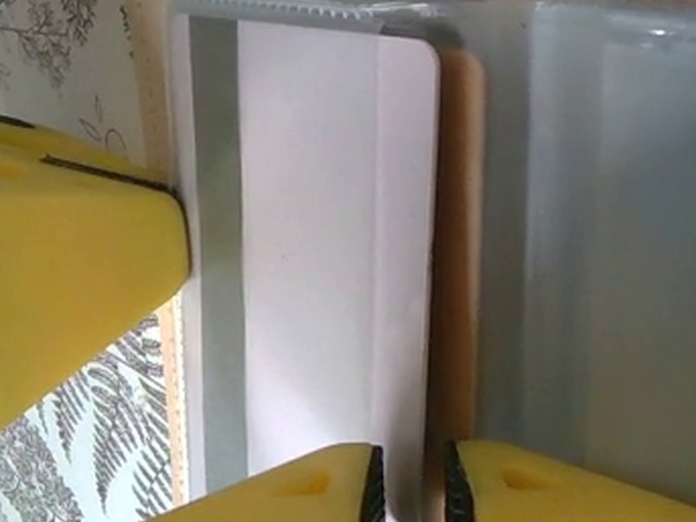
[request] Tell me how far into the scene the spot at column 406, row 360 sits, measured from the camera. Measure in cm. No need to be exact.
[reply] Somewhere near 9 cm.
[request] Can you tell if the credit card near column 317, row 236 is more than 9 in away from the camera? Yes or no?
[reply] no
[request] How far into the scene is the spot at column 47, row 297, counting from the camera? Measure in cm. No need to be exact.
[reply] 11 cm, roughly.
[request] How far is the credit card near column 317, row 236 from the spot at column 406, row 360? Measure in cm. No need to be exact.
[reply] Best guess: 2 cm.
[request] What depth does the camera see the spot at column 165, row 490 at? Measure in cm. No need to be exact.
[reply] The spot at column 165, row 490 sits about 19 cm away.
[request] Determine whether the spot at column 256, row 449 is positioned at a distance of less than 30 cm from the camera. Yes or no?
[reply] yes
